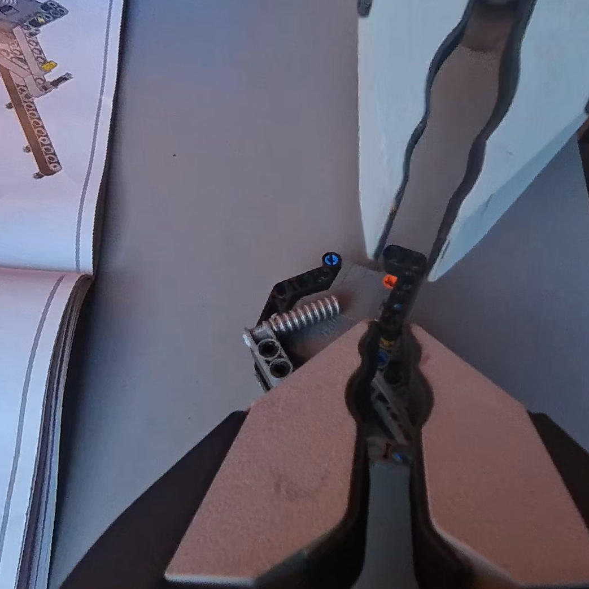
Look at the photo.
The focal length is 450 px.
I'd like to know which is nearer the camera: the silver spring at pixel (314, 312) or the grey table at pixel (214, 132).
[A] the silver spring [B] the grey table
A
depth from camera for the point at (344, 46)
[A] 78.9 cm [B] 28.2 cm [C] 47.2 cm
B
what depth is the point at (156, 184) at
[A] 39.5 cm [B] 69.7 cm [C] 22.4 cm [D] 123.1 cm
C
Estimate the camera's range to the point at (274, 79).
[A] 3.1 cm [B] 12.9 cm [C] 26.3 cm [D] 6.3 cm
C
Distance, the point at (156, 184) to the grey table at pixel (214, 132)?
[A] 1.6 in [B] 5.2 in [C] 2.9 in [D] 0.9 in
A
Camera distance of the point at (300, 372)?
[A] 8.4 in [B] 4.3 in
B
